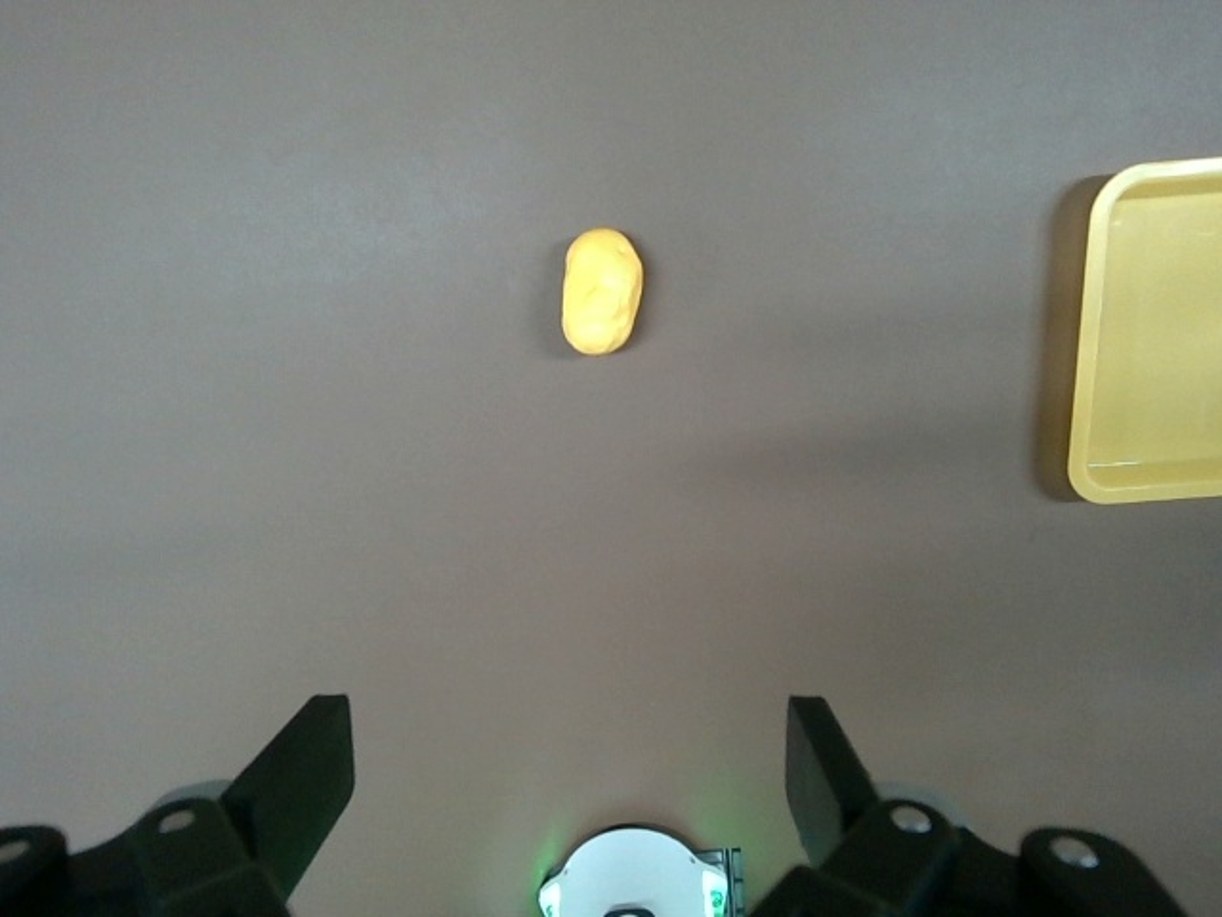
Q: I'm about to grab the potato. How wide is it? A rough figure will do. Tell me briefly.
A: Around 58 millimeters across.
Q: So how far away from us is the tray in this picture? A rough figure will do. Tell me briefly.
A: Depth: 584 millimeters.
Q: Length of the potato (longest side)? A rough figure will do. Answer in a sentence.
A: I'd guess 90 millimeters.
